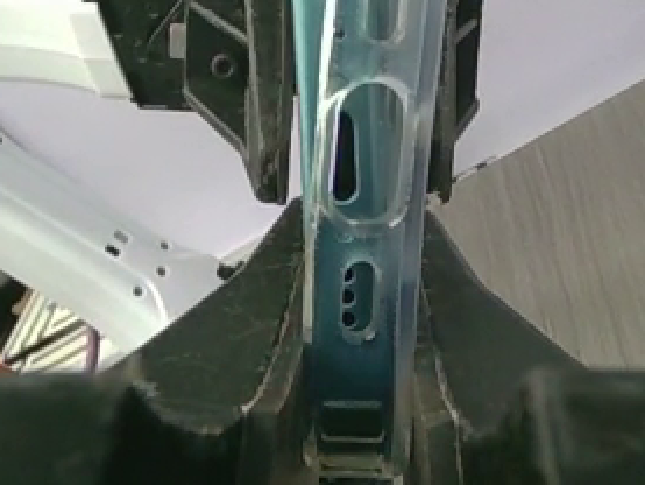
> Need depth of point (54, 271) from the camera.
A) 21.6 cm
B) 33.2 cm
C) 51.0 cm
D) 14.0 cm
C) 51.0 cm
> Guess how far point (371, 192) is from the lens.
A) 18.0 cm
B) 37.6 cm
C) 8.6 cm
C) 8.6 cm
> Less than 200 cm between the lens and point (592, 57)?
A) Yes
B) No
A) Yes
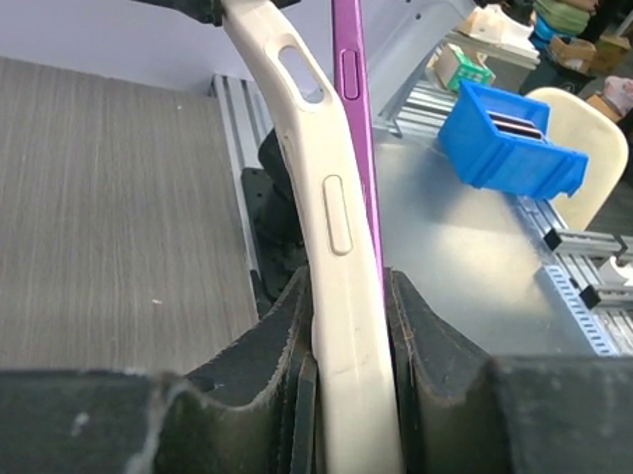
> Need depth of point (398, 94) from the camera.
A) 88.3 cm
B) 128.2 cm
A) 88.3 cm
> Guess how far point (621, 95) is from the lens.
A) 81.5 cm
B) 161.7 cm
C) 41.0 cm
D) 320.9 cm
D) 320.9 cm
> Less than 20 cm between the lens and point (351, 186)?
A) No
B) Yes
B) Yes
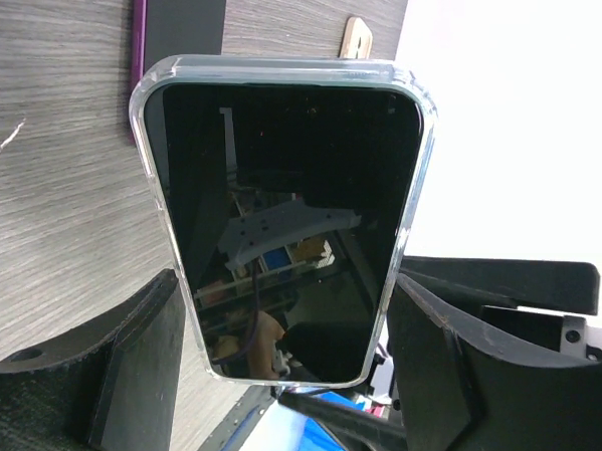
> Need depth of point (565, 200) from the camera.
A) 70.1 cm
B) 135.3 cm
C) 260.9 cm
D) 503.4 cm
A) 70.1 cm
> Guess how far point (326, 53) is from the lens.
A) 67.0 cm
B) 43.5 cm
B) 43.5 cm
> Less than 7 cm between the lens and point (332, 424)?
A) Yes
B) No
B) No
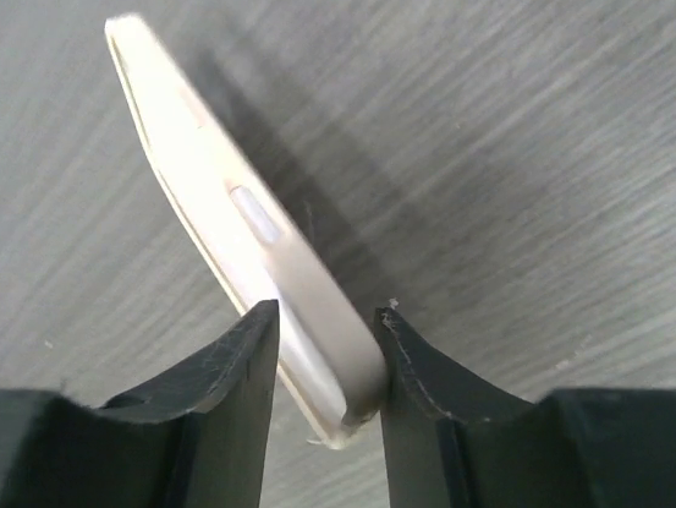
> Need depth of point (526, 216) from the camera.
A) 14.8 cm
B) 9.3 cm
A) 14.8 cm
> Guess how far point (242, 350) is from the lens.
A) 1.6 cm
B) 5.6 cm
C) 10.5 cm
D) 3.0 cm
C) 10.5 cm
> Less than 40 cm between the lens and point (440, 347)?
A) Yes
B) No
A) Yes
